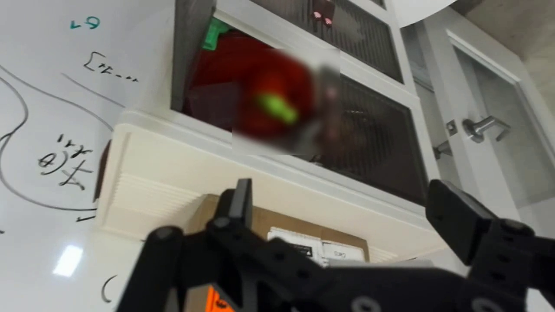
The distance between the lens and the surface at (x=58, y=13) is 718mm.
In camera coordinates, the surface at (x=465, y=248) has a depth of 130mm.
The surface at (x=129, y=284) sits 86mm from the camera.
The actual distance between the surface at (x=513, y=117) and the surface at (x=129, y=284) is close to 2041mm.
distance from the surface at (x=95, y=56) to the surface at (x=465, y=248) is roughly 795mm
